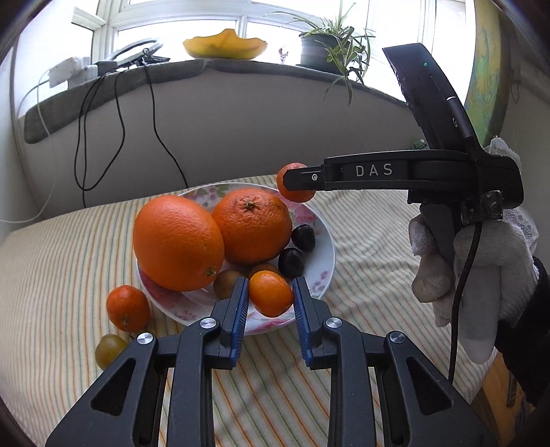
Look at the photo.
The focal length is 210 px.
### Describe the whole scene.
A plate holding orange and dark round fruits sits on a table with a striped covering, with a couple more fruits lying beside it. A person wearing a light grey glove reaches in from the right with a black tool, and black jaws extend up from the bottom edge. Behind the table, a grey ledge below bright windows holds a yellow bowl, a potted plant and some cables.

### What's the z-distance of the point at <323, 260> from the camera? I need it in cm. Roughly is fine.
18 cm

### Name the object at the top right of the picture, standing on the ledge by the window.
It is a green plant with long leaves in a dark pot.

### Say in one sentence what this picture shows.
A gloved hand holds a black gripper tool over a plate of fruit on a striped surface near a bright window.

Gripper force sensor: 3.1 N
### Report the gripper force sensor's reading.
3.1 N

